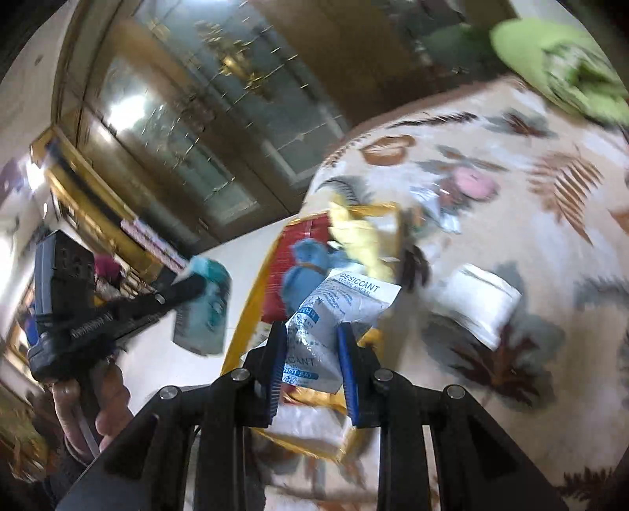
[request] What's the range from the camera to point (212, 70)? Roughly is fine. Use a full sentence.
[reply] Point (212, 70) sits 837 millimetres from the camera.
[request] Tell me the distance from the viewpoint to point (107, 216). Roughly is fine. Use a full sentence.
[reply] From the viewpoint of this photo, point (107, 216) is 1872 millimetres away.
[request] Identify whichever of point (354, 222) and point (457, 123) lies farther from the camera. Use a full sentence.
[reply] Seen from the camera, of point (354, 222) and point (457, 123) the further one is point (457, 123).
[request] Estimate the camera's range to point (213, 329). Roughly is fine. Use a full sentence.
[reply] From where the picture was taken, point (213, 329) is about 182 millimetres away.
